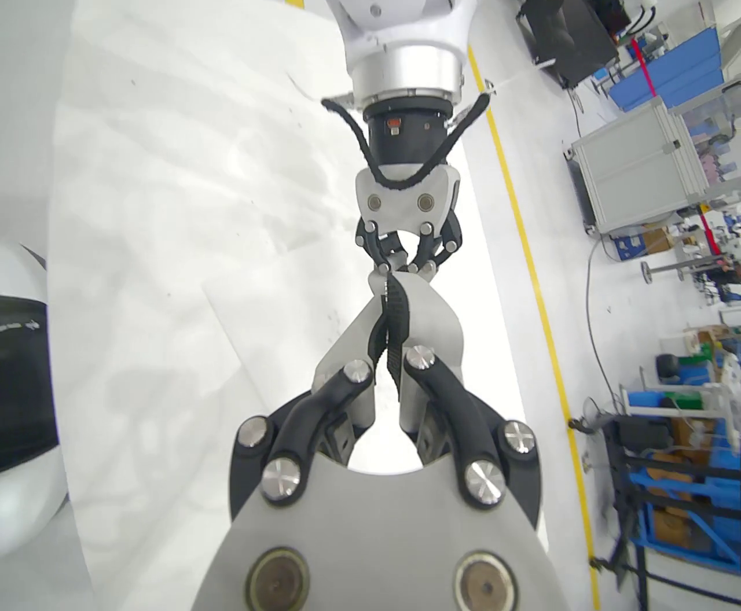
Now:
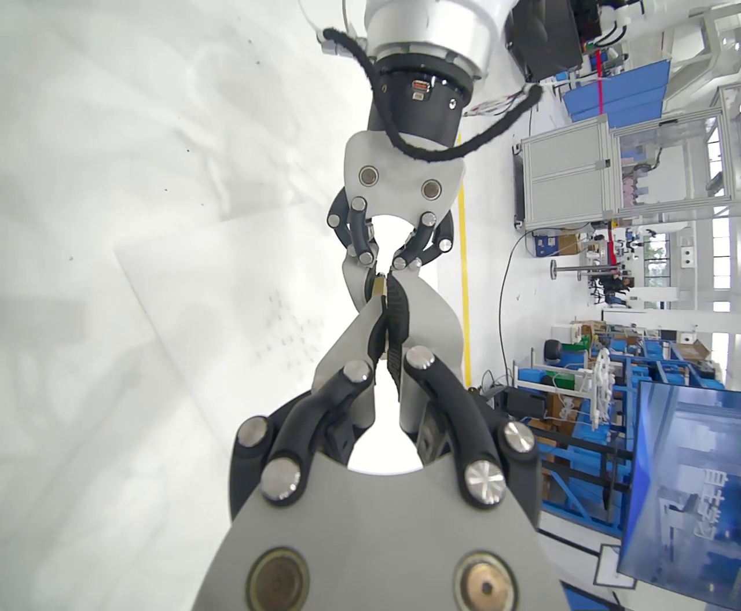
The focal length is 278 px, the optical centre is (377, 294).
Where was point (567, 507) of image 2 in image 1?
[714, 555]
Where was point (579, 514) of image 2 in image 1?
[730, 561]
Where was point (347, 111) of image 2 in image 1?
hidden
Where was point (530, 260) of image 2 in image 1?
[614, 266]
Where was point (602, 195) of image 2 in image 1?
[680, 179]
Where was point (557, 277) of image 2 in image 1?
[653, 280]
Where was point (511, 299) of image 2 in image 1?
[601, 312]
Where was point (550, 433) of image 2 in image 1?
[682, 465]
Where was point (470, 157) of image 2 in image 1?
[517, 174]
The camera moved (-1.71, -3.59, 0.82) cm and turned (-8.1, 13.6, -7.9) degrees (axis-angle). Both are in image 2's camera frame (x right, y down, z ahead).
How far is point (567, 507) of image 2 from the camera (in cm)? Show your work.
Match in image 1: (714, 555)
Lens distortion: too large to triangulate
Depth by eye ~ 239.8 cm
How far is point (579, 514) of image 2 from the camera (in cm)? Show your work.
Match in image 1: (730, 561)
Lens distortion: too large to triangulate
Depth by eye ~ 232.8 cm
